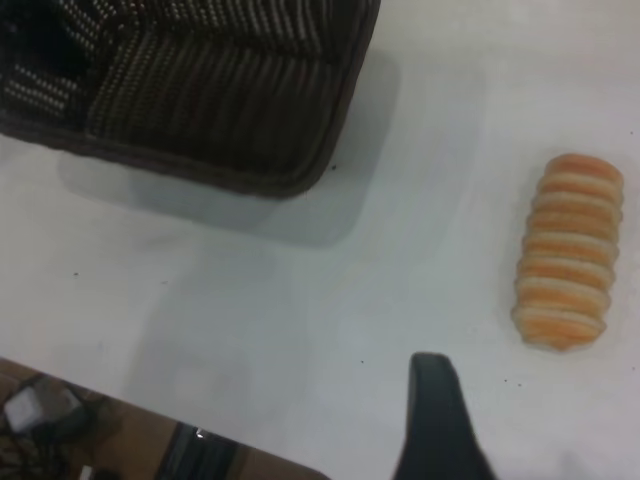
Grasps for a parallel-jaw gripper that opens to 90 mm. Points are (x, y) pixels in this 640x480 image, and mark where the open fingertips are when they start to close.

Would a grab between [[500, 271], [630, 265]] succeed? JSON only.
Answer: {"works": true}

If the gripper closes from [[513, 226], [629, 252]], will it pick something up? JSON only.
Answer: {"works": true}

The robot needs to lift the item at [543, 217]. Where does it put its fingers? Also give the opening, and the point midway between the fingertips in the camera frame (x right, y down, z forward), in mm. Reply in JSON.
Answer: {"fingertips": [[506, 242], [629, 267]], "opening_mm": 86, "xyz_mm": [188, 7, 457]}

